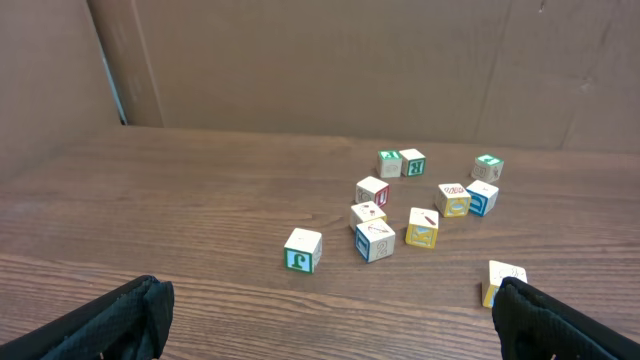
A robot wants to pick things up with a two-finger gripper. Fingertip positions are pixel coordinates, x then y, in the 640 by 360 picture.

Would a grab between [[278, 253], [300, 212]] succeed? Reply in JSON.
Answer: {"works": false, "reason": "slips"}

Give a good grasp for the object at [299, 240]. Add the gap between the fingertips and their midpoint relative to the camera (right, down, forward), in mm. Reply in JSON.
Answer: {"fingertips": [[281, 252], [329, 262]], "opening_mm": 52, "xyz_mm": [-18, 78, 333]}

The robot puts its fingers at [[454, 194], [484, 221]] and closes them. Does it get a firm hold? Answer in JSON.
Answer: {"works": true}

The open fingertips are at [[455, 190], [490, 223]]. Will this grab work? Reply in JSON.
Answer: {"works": true}

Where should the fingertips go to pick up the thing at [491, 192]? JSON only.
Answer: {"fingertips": [[432, 207], [497, 203]]}

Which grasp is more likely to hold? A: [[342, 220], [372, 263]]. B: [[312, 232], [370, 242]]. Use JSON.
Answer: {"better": "A", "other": "finger_hits_object"}

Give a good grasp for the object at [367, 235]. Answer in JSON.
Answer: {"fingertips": [[338, 248], [399, 227]]}

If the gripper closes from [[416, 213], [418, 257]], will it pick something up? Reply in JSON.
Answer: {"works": true}

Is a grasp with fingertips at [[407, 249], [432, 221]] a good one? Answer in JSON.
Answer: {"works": true}

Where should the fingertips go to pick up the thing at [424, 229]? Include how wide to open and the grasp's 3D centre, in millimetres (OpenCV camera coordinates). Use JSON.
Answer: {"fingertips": [[398, 228], [445, 238]], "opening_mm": 52, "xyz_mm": [111, 59, 364]}

